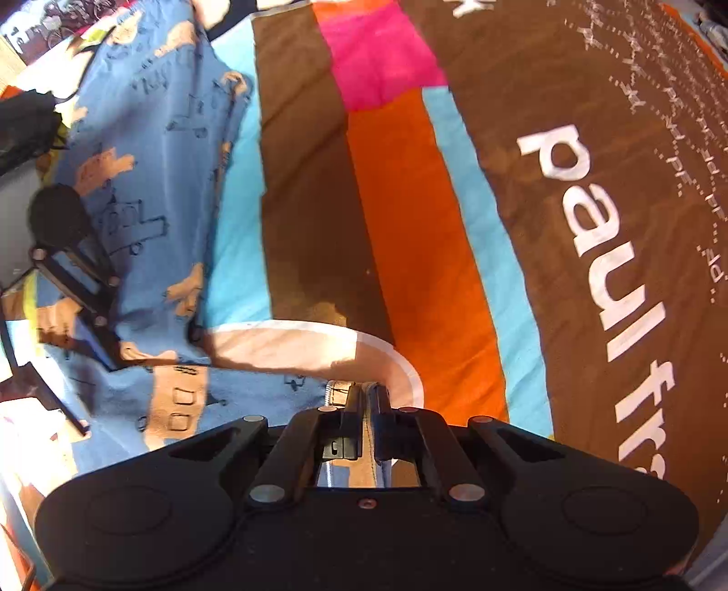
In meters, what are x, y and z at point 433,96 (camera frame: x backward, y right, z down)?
(-0.216, 0.050, -0.164)

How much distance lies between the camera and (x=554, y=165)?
0.207 meters

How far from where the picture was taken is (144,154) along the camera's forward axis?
0.670 ft

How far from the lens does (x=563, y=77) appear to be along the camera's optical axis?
0.223m

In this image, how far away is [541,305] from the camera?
7.49 inches

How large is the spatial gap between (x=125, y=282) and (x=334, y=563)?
0.765 feet

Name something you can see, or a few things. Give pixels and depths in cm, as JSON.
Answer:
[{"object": "pants", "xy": [149, 181], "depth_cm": 20.1}, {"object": "bedspread", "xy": [410, 228], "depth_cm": 20.1}]

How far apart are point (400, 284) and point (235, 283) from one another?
10.0 centimetres

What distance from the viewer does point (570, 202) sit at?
0.660 feet

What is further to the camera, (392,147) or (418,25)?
(418,25)

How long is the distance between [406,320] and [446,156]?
11.6 centimetres

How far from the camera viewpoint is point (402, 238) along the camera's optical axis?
0.200 m

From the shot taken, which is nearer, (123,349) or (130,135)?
(123,349)

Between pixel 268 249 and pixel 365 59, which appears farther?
pixel 365 59

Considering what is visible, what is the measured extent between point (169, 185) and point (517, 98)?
27.8 cm

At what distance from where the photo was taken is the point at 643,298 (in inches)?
7.40

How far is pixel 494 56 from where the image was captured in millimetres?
225

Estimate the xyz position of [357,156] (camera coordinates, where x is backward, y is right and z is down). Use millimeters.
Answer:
(-209, -7, -104)
